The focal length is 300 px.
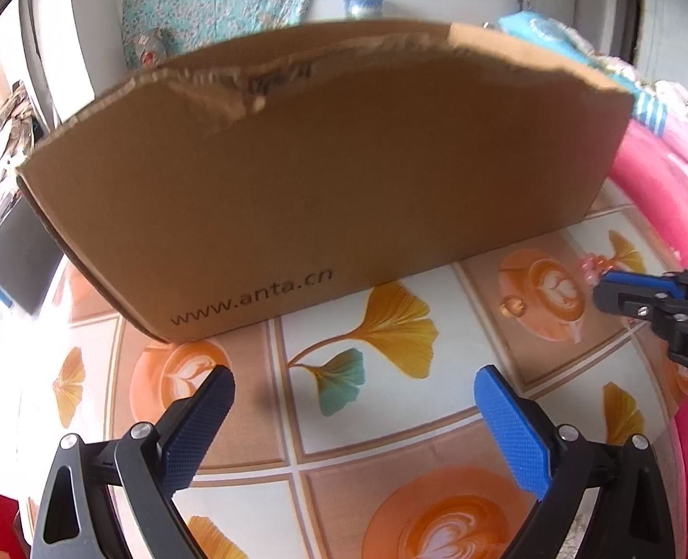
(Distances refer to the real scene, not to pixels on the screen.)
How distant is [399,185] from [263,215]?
47mm

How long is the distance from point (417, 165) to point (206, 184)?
0.067 m

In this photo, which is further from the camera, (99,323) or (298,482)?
(99,323)

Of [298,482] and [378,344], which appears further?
[378,344]

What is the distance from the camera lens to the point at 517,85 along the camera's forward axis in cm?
7.0

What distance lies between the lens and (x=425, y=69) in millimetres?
63

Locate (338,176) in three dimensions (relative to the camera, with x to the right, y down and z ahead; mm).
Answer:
(-2, -32, 88)

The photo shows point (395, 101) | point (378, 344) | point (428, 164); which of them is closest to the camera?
point (395, 101)

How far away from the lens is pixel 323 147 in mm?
77

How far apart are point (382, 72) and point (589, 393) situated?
161mm

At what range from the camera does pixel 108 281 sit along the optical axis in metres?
0.086

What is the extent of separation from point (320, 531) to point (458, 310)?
11.7 centimetres

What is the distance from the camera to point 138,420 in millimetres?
108

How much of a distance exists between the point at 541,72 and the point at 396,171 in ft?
0.220

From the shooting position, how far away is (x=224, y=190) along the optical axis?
0.257ft

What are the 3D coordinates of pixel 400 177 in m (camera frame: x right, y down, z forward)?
(0.019, -0.035, 0.095)

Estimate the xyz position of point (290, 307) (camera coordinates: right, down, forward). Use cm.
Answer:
(-2.6, 1.3, 14.0)

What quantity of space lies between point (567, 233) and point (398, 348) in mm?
158

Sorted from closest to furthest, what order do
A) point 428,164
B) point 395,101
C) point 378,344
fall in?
point 395,101
point 428,164
point 378,344

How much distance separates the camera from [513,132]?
0.088 meters

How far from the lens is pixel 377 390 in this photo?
117mm

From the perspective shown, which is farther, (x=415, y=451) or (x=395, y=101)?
(x=415, y=451)

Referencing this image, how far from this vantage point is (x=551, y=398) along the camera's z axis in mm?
104
